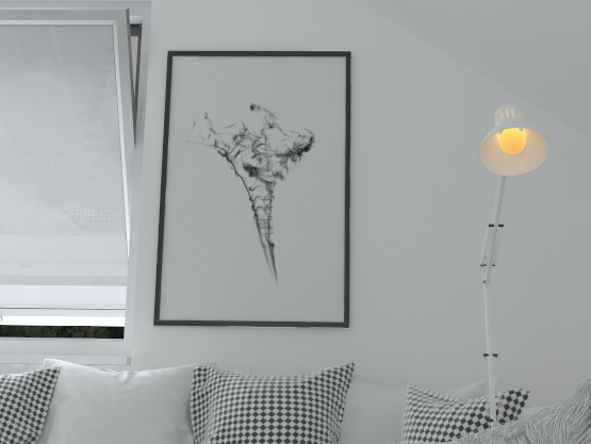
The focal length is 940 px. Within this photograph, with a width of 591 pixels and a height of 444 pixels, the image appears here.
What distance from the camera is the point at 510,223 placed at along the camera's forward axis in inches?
139

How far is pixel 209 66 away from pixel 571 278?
160 centimetres

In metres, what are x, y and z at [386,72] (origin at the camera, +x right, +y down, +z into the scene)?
(0.35, -0.58, 3.66)

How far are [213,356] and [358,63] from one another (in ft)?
4.10

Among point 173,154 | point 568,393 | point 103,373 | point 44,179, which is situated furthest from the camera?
point 44,179

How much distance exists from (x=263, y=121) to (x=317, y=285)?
2.19 ft

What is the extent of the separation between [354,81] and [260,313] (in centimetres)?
97

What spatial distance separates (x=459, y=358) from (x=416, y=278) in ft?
1.07

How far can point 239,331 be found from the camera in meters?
3.50

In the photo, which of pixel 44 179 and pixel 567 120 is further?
pixel 44 179

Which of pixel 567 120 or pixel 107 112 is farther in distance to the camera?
pixel 107 112

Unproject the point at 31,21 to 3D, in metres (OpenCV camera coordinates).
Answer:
(-1.02, -0.78, 3.66)

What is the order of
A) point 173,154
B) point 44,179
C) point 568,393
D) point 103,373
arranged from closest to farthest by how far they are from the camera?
point 103,373, point 568,393, point 173,154, point 44,179

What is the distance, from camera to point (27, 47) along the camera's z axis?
3.71 metres

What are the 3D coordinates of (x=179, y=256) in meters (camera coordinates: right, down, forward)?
(-0.43, 0.13, 3.56)

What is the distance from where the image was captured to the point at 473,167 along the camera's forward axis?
357 centimetres

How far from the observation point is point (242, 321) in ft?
11.5

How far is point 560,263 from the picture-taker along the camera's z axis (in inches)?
137

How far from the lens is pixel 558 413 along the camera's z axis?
1816 millimetres

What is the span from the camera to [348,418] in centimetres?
298

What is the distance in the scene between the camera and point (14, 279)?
4.05 metres

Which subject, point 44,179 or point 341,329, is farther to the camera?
point 44,179

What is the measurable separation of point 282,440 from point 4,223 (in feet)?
5.75
